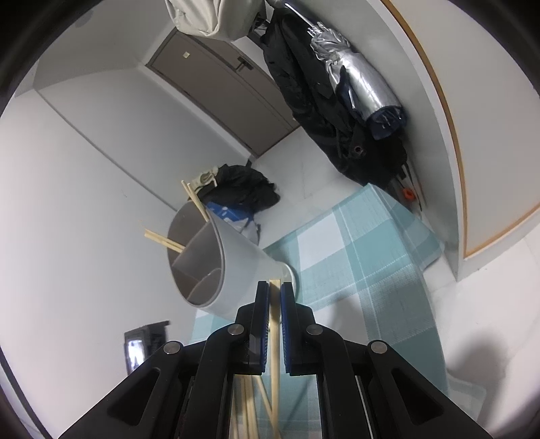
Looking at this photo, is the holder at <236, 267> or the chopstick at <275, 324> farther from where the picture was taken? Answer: The holder
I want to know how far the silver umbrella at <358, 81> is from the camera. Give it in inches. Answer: 9.0 in
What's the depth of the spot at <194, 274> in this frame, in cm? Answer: 26.8 cm
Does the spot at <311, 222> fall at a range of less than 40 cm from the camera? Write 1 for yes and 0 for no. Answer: 1
